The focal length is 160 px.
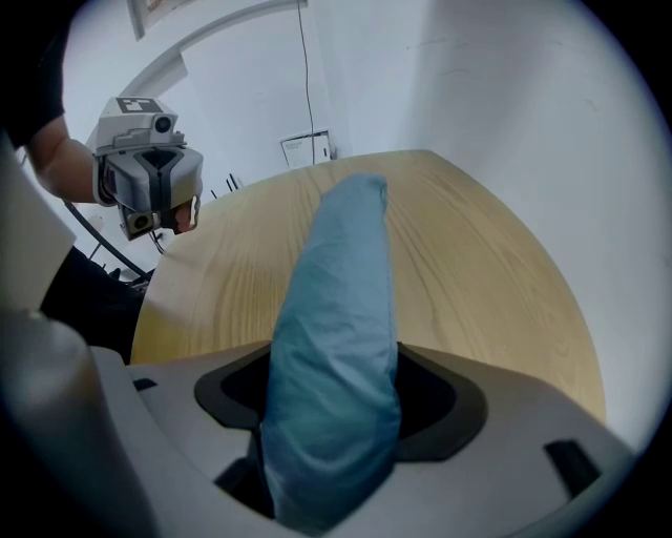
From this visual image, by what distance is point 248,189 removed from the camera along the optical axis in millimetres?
277

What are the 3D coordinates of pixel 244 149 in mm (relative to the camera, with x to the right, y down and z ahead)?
(-555, -705, 752)

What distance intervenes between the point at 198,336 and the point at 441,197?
0.349 m

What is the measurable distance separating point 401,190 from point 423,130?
25.4 cm

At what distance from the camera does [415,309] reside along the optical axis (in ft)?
0.394

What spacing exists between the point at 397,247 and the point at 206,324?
8.29 inches

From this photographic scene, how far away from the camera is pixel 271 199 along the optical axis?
239 mm

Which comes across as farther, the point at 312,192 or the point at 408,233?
the point at 312,192

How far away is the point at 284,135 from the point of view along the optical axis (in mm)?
734

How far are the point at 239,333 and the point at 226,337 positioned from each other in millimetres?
16

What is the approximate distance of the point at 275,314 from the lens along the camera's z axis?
129 mm

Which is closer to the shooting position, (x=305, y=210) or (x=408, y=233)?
(x=408, y=233)

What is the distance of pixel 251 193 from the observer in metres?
0.264

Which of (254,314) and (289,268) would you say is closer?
(254,314)

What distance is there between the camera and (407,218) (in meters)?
0.180

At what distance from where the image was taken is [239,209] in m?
0.239

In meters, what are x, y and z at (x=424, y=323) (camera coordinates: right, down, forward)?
(0.071, 0.046, 0.114)

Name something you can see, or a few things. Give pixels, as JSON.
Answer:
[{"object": "umbrella", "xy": [347, 277]}]
